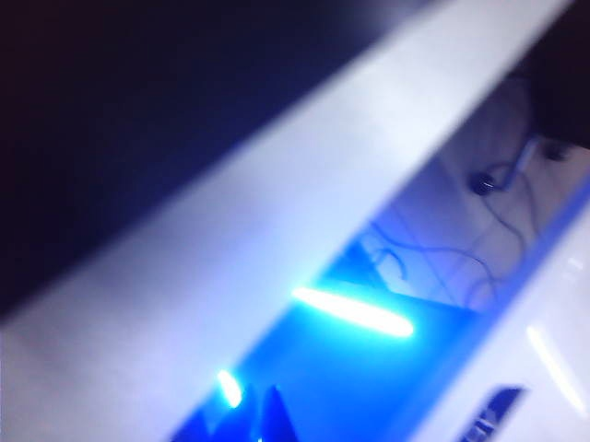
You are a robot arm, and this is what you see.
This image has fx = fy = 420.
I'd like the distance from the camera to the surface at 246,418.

About 8.6 centimeters

